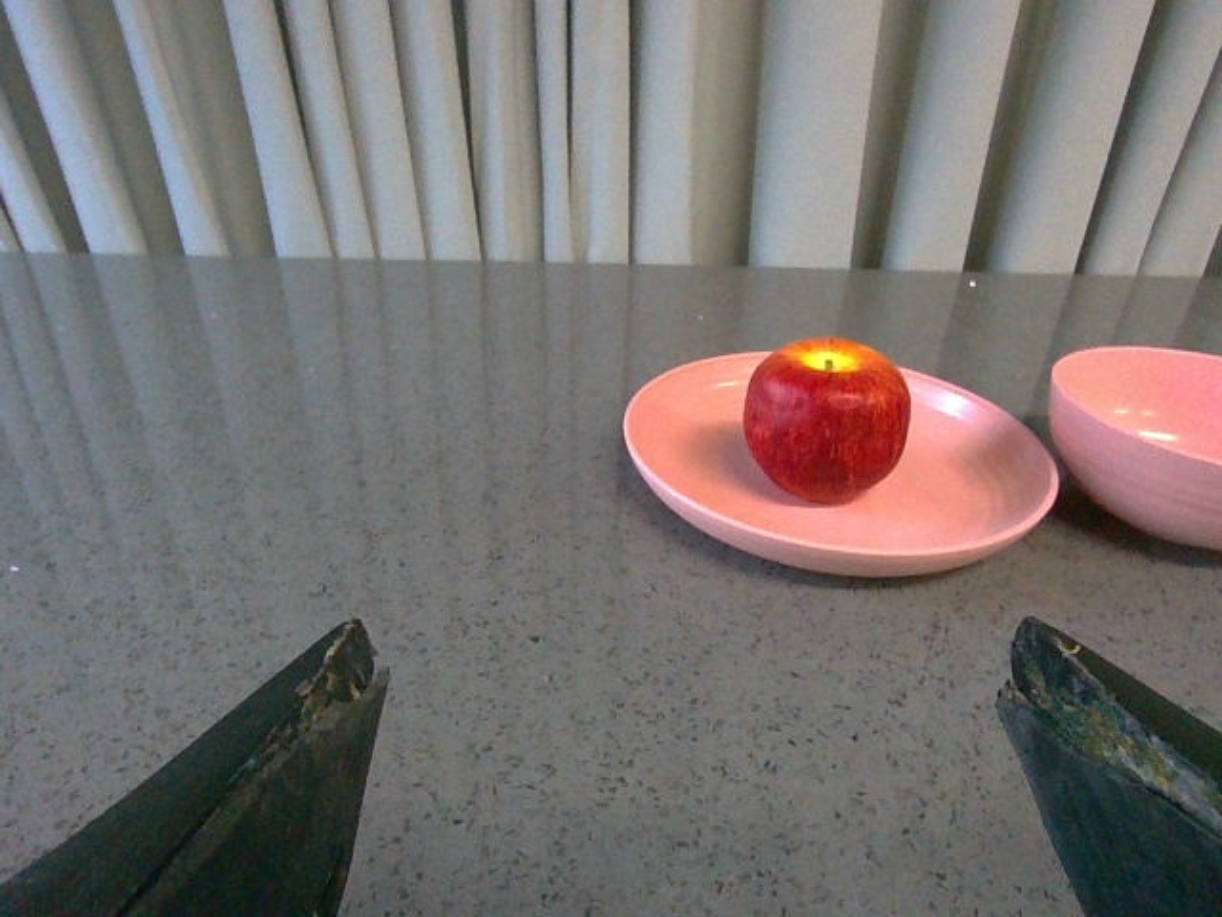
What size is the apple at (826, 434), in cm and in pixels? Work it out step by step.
Actual span ~ 7.3 cm
Edge pixels: (826, 339), (826, 503)
Span in the image = 503 - 339 = 164 px
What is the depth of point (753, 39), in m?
0.65
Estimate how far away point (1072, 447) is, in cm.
32.9
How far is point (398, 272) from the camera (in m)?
0.69
